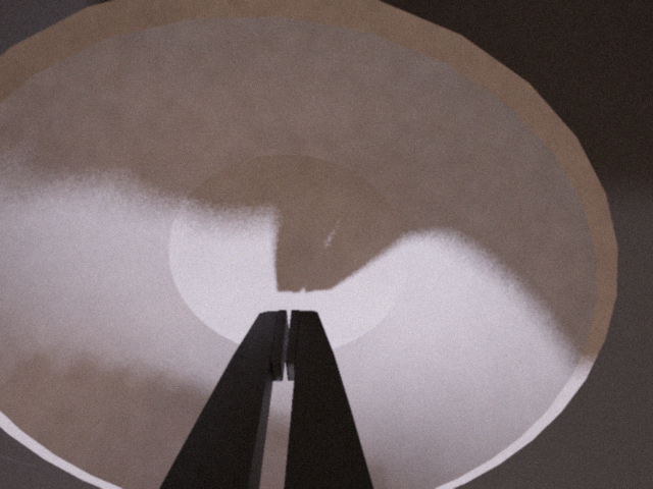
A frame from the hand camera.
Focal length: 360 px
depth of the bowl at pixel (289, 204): 8.3 cm
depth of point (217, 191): 8.1 cm
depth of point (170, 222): 8.5 cm
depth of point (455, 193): 7.2 cm
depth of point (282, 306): 9.9 cm
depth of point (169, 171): 7.5 cm
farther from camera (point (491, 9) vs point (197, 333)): Point (197, 333)
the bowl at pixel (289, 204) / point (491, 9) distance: 5.5 cm
